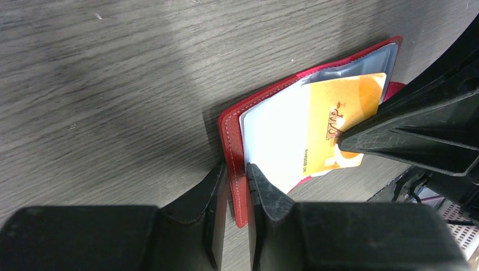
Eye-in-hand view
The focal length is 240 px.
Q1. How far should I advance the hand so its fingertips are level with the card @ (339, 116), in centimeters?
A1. Still 3.7 centimeters.

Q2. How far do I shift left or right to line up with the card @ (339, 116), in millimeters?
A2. That's 73 millimeters right.

